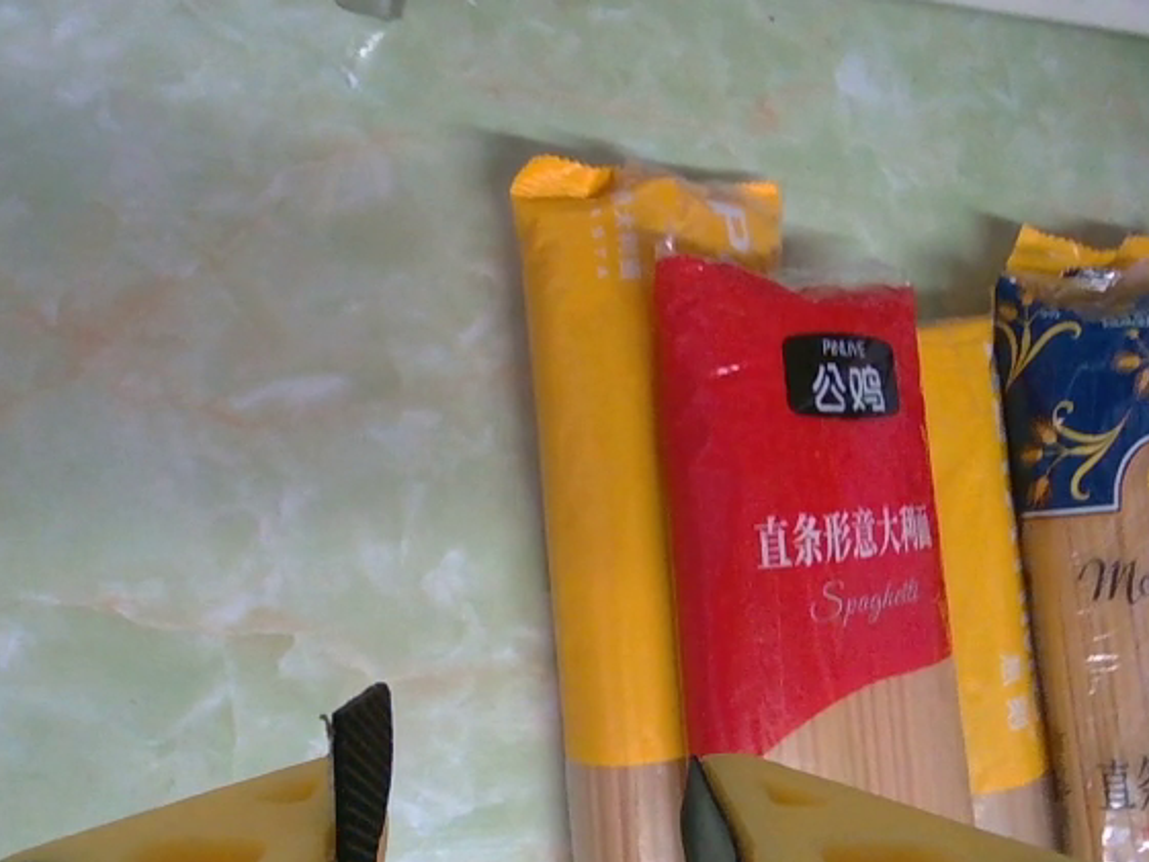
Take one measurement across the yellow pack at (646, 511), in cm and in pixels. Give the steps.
Physical span ≈ 15.0 cm
Edges: (646, 173), (646, 762)
Apparent span = 762 - 173 = 589 px
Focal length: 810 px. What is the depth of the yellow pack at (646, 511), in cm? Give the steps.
Depth = focal length * physical span / apparent span = 810 * 15.0 / 589 = 20.6 cm
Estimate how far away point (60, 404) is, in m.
0.186
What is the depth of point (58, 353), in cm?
18.7
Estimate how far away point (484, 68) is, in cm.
22.8
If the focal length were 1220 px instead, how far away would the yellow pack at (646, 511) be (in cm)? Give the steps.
Depth = focal length * physical span / apparent span = 1220 * 15.0 / 589 = 31.1 cm
